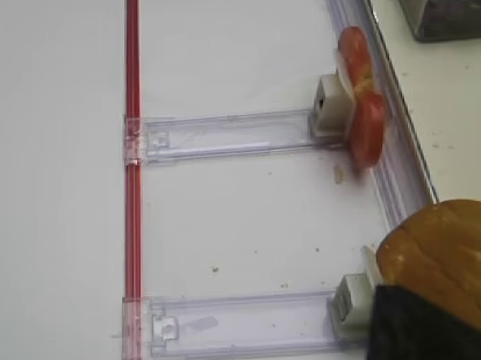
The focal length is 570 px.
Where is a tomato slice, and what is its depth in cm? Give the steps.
Pixel: (367, 124)
Edge pixels: (363, 169), (370, 91)
Apparent size = sqrt((370 - 363)**2 + (169 - 91)**2) = 78 px
True size ~ 4.7 cm
Depth = focal length * true size / apparent size = 570 * 4.7 / 78 = 34.3 cm
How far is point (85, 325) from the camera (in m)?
0.340
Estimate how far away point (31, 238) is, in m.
0.374
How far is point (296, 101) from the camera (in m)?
0.415
